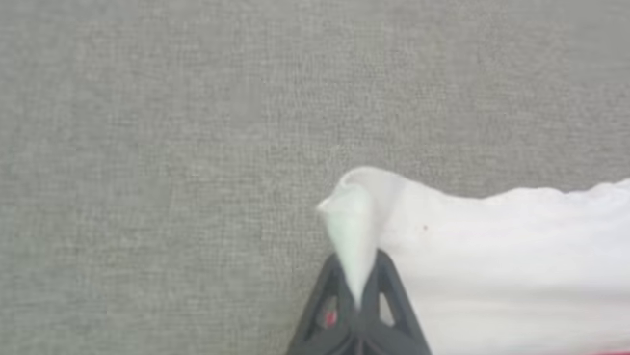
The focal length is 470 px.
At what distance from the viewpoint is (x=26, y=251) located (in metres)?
0.196

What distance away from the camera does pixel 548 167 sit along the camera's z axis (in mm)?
228

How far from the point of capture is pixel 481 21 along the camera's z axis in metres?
0.287

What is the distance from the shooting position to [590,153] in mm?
234

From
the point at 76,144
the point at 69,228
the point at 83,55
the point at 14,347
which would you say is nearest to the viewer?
the point at 14,347

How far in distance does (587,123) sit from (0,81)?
0.294 meters

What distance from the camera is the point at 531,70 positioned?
26.5cm

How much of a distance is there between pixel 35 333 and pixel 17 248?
0.119 ft

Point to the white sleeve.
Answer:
[558,254]

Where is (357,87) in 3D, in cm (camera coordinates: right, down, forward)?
(2.2, -4.6, 25.0)

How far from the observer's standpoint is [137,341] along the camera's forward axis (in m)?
0.178

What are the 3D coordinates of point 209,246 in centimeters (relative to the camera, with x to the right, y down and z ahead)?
(-4.3, 2.8, 19.9)

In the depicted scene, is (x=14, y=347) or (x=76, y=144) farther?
(x=76, y=144)

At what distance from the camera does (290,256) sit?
19.7cm

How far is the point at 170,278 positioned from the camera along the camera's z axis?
0.191 meters

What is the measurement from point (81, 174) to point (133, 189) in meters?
0.023

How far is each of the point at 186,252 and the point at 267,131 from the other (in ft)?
0.225

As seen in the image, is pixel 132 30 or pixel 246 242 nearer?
pixel 246 242
